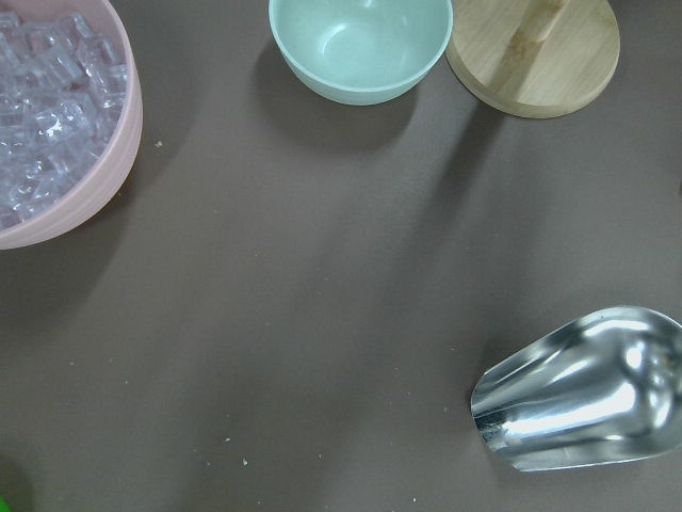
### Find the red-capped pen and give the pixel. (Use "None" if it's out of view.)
None

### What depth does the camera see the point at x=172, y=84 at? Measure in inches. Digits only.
15.8

